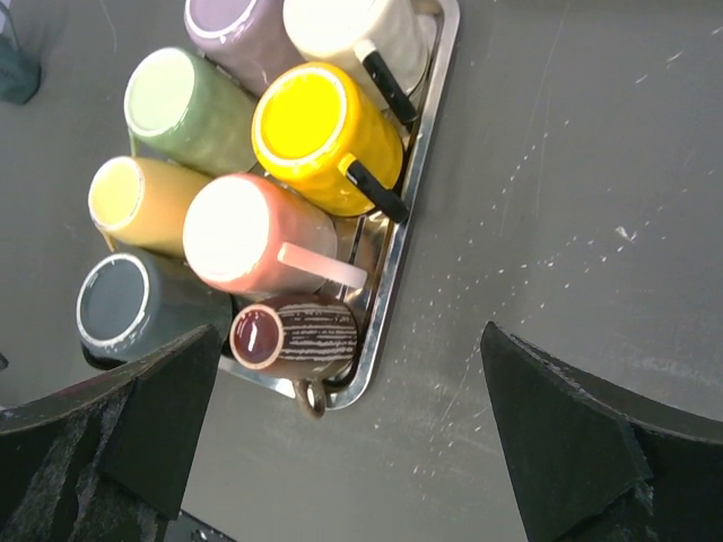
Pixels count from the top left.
<question>Roughly how long would you say the yellow mug at 322,138 is? Report lengths in cm.</question>
<answer>12.9cm</answer>
<question>Can you estimate how wide the yellow mug at 322,138 actually is? Report lengths in cm.</question>
<answer>7.6cm</answer>
<question>Range to the yellow mug at 322,138? Report lengths in cm.</question>
<answer>28.0cm</answer>
<question>The handle at 373,61 and the brown striped mug at 299,339: distance? Report lengths in cm.</question>
<answer>18.8cm</answer>
